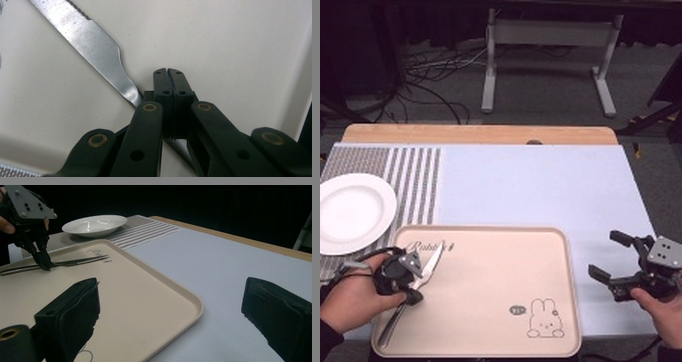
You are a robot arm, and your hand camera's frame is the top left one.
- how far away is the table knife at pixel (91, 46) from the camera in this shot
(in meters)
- About 0.104 m
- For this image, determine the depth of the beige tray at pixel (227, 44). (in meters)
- About 0.119 m
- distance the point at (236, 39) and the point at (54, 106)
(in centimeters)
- About 13.5 cm
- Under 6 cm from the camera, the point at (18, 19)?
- No
